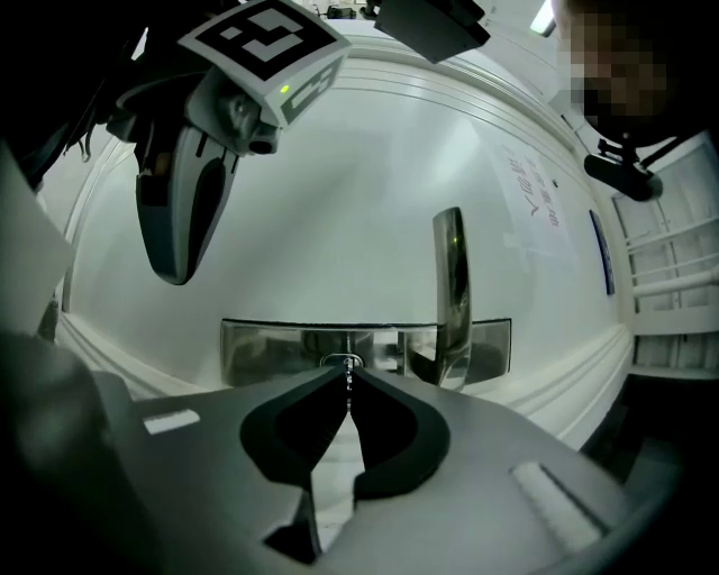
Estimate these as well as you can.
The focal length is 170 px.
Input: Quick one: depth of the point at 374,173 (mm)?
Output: The camera is 177 millimeters from the point at 374,173.
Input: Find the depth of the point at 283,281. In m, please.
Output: Approximately 0.156 meters.
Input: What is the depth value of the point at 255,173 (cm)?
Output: I'd estimate 16.6 centimeters.
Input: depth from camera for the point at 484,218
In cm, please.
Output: The depth is 18.3 centimeters.
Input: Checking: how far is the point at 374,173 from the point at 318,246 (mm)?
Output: Estimated: 110 millimeters.
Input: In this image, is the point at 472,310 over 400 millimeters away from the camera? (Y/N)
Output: N
